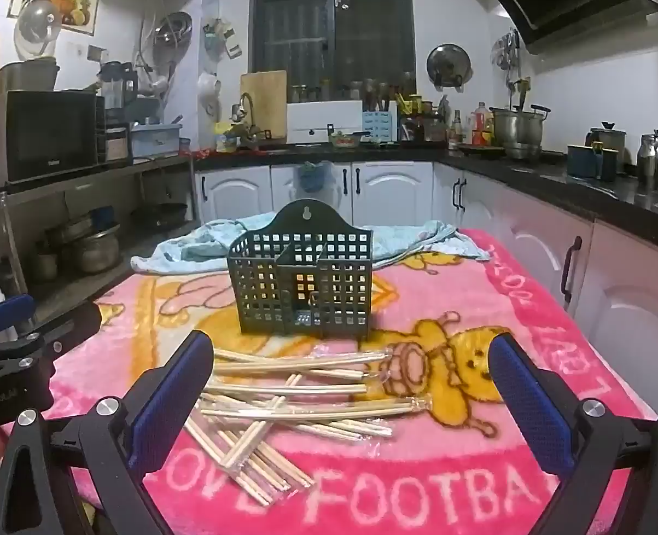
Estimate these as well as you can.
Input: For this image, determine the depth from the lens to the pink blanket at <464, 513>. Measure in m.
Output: Roughly 0.179 meters
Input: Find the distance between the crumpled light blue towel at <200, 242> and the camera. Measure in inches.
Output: Roughly 29.4 inches
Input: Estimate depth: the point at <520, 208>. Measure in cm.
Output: Roughly 69.8 centimeters
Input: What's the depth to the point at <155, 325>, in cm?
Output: Roughly 45.1 centimeters
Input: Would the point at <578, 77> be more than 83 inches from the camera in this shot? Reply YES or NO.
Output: NO
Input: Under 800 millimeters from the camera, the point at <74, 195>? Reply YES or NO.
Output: NO
